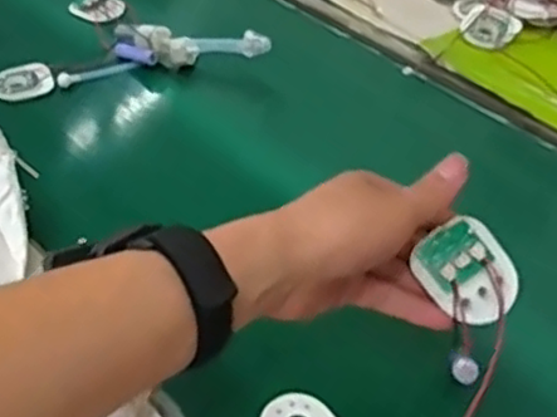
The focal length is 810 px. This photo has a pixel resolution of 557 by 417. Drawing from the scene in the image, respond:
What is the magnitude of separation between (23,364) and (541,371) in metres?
0.48

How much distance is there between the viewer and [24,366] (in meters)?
0.31

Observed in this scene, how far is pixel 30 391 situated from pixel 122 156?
53.1cm

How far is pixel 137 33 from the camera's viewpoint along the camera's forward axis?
0.79 meters

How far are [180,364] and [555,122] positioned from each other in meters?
0.48

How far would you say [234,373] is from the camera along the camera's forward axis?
59.6 cm

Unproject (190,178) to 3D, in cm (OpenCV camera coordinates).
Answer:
(-9.5, -3.2, 85.6)

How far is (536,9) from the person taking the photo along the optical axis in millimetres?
844

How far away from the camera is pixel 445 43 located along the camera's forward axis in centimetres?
80.7

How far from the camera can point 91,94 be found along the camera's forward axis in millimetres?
785

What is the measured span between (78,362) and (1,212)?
260mm

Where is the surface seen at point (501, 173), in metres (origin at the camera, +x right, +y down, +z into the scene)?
(0.186, -0.033, 0.730)

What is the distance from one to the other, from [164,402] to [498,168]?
1.218 ft

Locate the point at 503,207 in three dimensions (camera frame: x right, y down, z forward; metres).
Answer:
(0.185, -0.004, 0.722)

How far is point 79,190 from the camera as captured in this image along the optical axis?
0.82m

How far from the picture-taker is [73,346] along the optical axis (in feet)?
1.07

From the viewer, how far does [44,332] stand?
0.32m

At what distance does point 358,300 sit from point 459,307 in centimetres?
5.7
